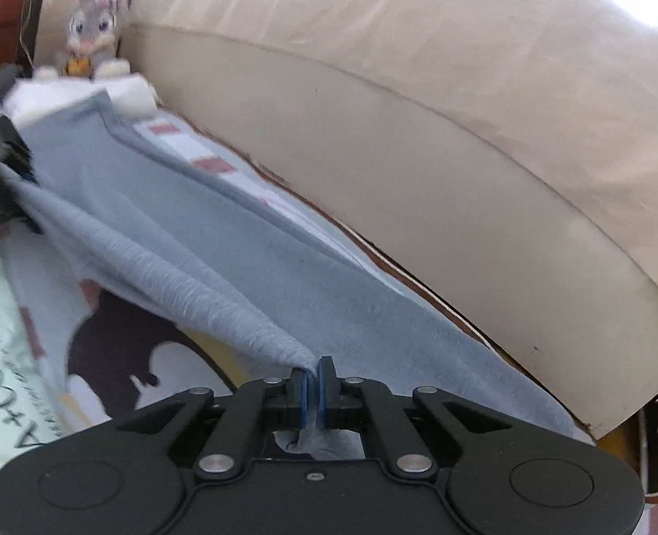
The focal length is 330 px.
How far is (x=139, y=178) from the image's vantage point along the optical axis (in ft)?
1.426

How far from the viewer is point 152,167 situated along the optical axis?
466 millimetres

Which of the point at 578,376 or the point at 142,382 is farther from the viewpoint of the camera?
the point at 578,376

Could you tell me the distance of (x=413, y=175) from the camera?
1.469ft

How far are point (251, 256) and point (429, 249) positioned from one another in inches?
9.90

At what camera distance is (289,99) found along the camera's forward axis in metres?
0.526

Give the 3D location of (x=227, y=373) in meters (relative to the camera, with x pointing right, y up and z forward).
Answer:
(-0.089, -0.093, 0.271)

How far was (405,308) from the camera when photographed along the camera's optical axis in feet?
1.242

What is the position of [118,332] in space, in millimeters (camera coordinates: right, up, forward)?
(-190, -57, 252)

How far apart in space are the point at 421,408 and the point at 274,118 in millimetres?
584

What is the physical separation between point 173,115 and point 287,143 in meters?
0.365

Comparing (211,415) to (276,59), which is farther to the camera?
(276,59)

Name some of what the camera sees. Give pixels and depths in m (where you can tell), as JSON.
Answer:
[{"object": "patterned rug", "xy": [212, 163]}, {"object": "plush rabbit", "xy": [90, 28]}, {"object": "grey garment", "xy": [239, 258], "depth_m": 0.392}, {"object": "beige sofa", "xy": [409, 127], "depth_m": 0.425}]

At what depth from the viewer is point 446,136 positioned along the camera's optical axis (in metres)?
0.399

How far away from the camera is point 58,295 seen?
24.5cm

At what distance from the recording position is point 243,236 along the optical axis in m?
0.422

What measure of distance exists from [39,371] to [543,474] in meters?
0.310

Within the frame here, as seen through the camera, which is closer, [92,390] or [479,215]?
[92,390]
